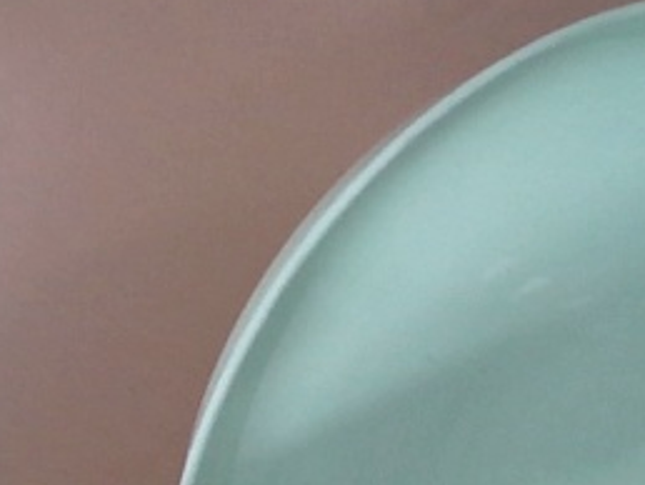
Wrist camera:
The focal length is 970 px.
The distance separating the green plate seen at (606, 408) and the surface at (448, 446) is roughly 3.3 cm.
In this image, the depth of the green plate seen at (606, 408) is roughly 18.7 cm.
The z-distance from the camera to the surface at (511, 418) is 17.9 cm.
